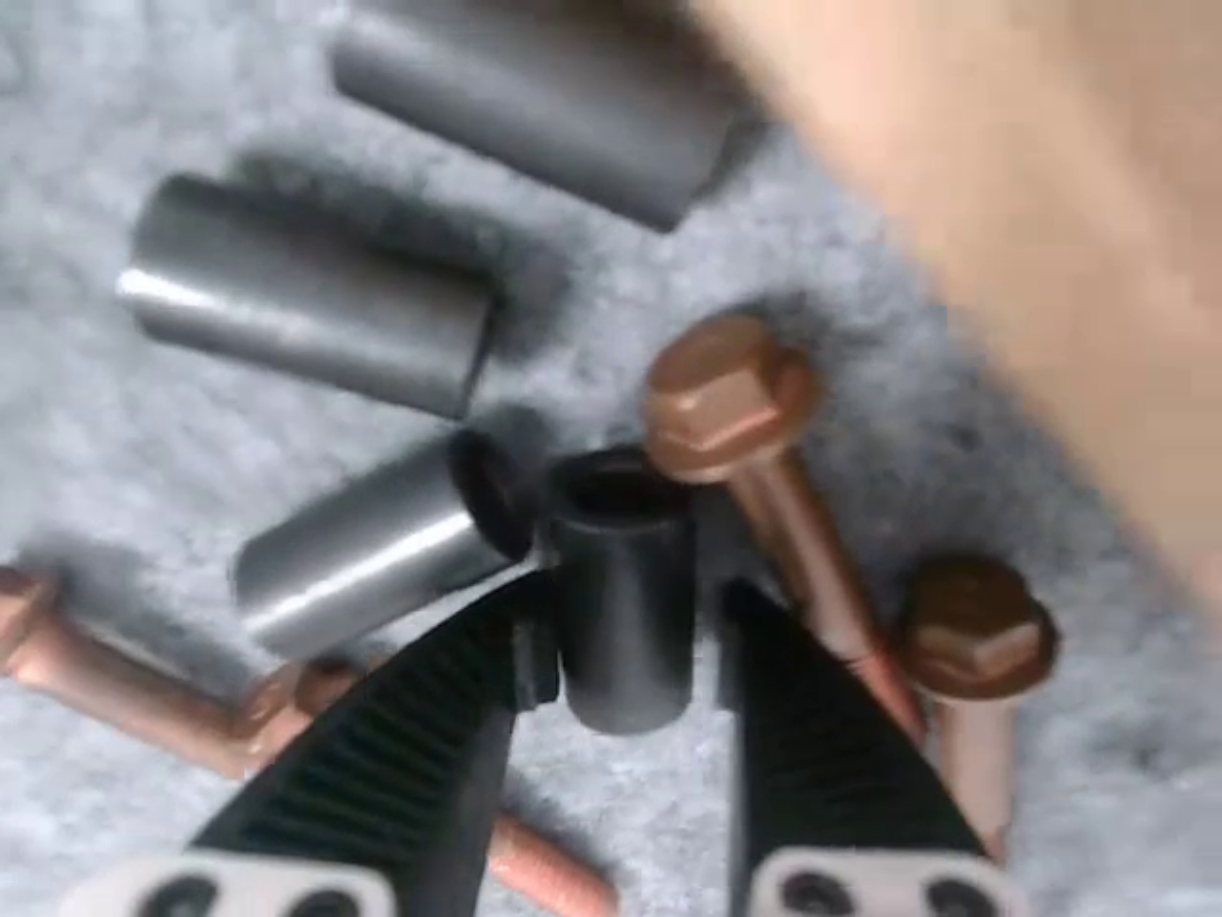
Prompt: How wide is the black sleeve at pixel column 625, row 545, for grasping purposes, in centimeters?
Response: ~1.6 cm.

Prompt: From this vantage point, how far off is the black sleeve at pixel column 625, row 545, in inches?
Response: ~3.8 in.

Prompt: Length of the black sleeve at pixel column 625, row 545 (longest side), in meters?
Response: ~0.037 m.

